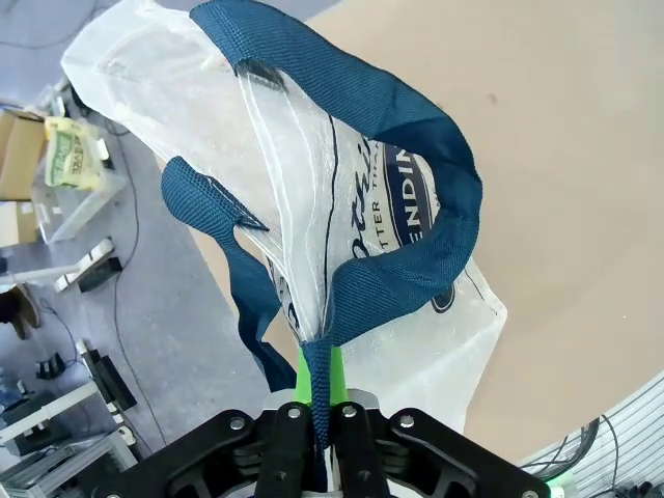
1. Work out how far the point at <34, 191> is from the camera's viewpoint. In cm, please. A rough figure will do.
~136 cm
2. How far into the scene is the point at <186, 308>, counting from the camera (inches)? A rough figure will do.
~57 in
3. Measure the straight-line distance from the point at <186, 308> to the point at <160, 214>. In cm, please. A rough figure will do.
~40 cm
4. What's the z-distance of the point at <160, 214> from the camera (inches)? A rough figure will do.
~56 in
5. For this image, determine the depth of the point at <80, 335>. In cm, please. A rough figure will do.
~163 cm
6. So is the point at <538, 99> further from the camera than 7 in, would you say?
Yes
